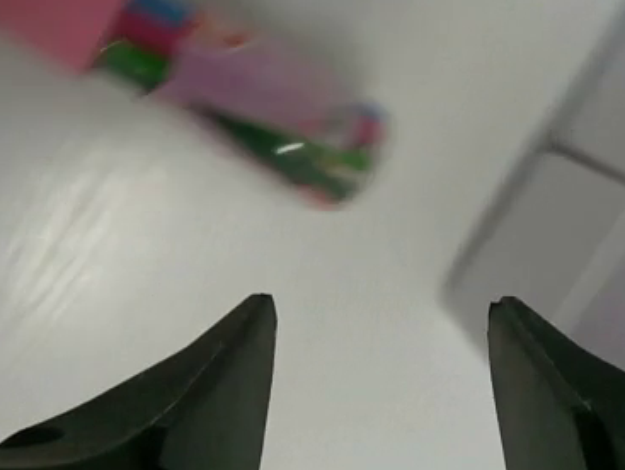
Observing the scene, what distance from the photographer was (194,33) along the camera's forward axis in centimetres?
23.2

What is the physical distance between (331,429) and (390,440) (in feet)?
0.115

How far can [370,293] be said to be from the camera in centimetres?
30.7

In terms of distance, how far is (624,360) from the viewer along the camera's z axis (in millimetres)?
258

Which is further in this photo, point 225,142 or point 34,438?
point 225,142

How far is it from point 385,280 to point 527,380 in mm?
198

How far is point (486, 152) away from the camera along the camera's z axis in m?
0.298

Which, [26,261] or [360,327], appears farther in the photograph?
[360,327]

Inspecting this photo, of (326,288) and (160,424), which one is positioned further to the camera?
(326,288)

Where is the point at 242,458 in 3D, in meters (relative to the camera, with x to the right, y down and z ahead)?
(-0.012, 0.040, 0.121)

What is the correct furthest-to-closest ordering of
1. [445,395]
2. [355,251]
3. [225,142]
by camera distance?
[445,395] > [355,251] > [225,142]

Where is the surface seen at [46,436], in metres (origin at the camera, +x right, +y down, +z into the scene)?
(-0.031, 0.024, 0.083)

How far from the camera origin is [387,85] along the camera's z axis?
274 mm

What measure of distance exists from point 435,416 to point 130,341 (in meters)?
0.159

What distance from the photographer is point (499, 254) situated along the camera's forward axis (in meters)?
0.279

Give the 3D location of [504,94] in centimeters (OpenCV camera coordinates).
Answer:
(8.6, -6.3, 29.1)

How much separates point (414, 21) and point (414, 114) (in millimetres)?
39

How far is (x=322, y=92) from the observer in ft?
0.859

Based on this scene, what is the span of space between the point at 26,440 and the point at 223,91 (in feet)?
0.570

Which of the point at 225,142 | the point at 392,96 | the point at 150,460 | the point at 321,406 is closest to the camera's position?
the point at 150,460

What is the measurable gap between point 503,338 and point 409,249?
175 millimetres

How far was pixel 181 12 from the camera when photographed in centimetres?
23.0

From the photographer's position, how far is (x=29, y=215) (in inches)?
10.01
